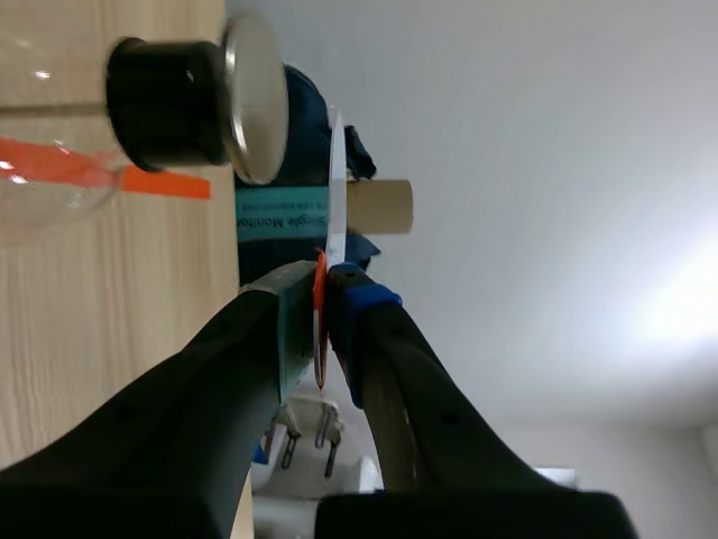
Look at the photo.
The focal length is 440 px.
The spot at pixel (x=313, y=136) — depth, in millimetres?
559 mm
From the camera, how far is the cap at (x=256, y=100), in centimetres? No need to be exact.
13 cm
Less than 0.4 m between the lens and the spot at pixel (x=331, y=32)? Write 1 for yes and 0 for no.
0
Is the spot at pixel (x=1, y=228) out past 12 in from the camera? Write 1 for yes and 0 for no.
0
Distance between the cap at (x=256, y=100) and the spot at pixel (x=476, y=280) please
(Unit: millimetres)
1344 mm
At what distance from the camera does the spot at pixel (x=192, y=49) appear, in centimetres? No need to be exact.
12 cm
